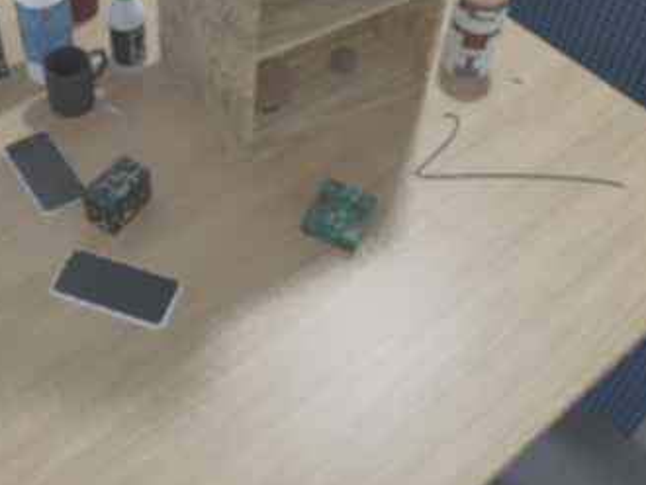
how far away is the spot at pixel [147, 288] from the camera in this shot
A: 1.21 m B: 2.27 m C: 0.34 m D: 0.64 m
A
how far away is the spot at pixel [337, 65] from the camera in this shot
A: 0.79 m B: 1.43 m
B
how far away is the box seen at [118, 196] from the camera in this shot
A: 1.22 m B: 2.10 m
A
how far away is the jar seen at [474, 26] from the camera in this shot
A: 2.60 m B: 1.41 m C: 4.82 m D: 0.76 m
B
